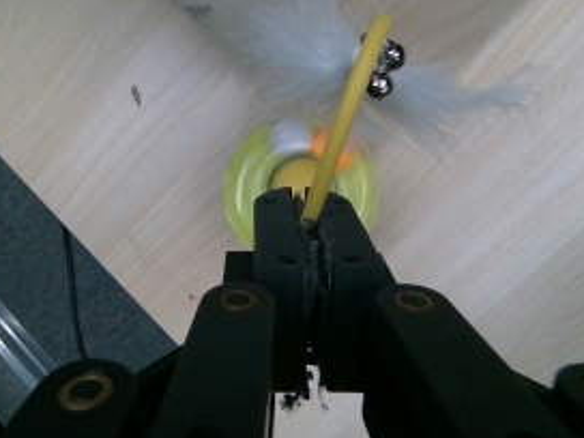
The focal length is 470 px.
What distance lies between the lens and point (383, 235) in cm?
32.0

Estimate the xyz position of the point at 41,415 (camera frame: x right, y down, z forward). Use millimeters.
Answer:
(-29, 22, 52)

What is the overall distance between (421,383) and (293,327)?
0.106 ft

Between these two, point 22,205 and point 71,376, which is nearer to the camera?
point 71,376

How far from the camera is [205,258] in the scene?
0.337m

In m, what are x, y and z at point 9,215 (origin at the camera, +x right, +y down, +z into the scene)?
(-0.660, -0.007, 1.040)

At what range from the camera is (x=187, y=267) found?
33.9 cm

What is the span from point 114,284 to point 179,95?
816mm

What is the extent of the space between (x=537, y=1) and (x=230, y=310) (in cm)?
30.9

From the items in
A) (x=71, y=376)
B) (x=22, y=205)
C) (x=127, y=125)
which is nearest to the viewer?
(x=71, y=376)

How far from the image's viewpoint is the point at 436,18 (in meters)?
0.299

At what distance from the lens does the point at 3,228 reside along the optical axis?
3.433 ft

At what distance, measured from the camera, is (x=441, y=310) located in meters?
0.074

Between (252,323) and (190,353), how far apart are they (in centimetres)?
1.1

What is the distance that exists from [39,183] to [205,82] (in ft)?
0.499

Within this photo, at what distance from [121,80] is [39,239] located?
0.861 meters

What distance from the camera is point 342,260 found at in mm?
89

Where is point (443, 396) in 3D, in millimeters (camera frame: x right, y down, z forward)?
(17, 20, 56)

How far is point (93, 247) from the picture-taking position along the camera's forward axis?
0.347 metres

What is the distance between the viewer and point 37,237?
1.039 metres

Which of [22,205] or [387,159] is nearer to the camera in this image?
[387,159]

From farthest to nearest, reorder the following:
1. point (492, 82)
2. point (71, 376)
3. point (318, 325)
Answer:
point (492, 82) → point (318, 325) → point (71, 376)

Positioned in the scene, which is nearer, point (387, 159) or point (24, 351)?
point (387, 159)
